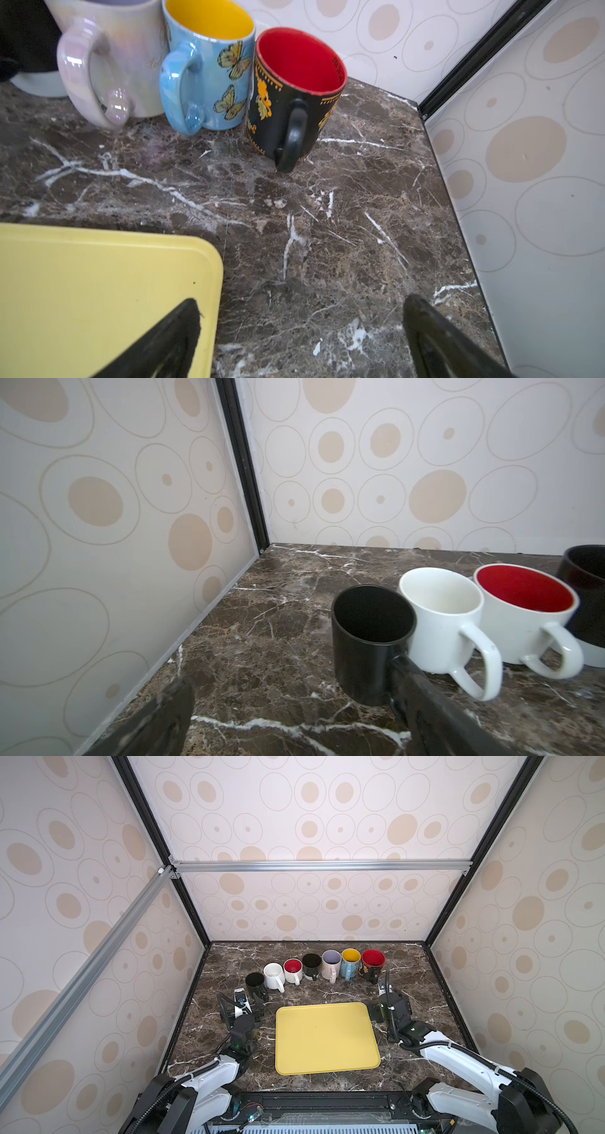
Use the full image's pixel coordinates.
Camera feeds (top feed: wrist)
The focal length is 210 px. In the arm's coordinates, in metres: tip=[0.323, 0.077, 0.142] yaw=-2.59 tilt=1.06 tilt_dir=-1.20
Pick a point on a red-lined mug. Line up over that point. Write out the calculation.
Red-lined mug: pixel (294, 98)
Spot straight below the gripper: (258, 319)
Gap right in the picture: about 0.003 m
Gap up in the picture: about 0.173 m
Picture right, in the arm's axes = (cos(yaw), sin(yaw)) = (cos(-2.59), sin(-2.59)) = (-0.852, -0.524)
Picture up, in the arm's axes = (-sin(yaw), cos(yaw)) = (0.524, -0.852)
Move = gap right * picture right + gap up * picture up = 0.003 * (-0.852, -0.524) + 0.173 * (0.524, -0.852) = (0.088, -0.149) m
Target = tip + move = (0.323, 0.077) + (0.088, -0.149) = (0.411, -0.072) m
Distance to move = sqrt(0.088^2 + (-0.149)^2) = 0.173 m
Already lined up (within 0.02 m)? 0.173 >= 0.02, so no
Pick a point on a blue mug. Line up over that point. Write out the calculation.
Blue mug: pixel (210, 81)
Spot straight below the gripper: (258, 319)
Gap right in the picture: about -0.081 m
Gap up in the picture: about 0.195 m
Picture right, in the arm's axes = (cos(yaw), sin(yaw)) = (cos(-2.59), sin(-2.59)) = (-0.852, -0.524)
Picture up, in the arm's axes = (-sin(yaw), cos(yaw)) = (0.524, -0.852)
Move = gap right * picture right + gap up * picture up = -0.081 * (-0.852, -0.524) + 0.195 * (0.524, -0.852) = (0.171, -0.124) m
Target = tip + move = (0.323, 0.077) + (0.171, -0.124) = (0.494, -0.047) m
Distance to move = sqrt(0.171^2 + (-0.124)^2) = 0.211 m
Already lined up (within 0.02 m)? 0.211 >= 0.02, so no
